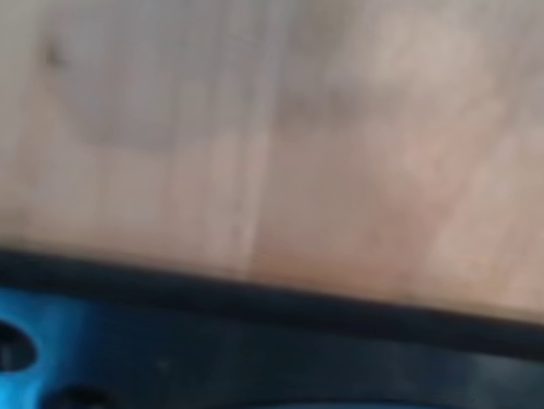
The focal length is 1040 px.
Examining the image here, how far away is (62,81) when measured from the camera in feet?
0.38

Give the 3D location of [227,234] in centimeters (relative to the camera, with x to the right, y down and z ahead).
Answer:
(-0.6, 0.4, 12.9)

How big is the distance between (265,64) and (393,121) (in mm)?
16

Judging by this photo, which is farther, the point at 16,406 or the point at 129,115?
the point at 16,406

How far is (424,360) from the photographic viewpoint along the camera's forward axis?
134mm

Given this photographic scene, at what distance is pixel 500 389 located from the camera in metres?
0.14

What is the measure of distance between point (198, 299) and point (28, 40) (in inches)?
1.59

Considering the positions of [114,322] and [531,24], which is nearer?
[531,24]

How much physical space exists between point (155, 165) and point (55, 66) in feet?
0.06

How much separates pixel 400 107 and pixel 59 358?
0.06 meters

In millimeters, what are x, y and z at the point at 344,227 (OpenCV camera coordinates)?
(9, 3, 127)

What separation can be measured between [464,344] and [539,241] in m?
0.02

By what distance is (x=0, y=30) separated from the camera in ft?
0.36

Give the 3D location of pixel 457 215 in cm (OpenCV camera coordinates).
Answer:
(2.2, 0.1, 12.4)

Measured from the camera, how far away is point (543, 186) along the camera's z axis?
12.0 cm

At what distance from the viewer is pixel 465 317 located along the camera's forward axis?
13.6 cm

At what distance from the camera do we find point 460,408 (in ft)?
0.45

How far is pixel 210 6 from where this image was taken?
0.11 m

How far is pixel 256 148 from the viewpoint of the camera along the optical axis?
11.9 cm
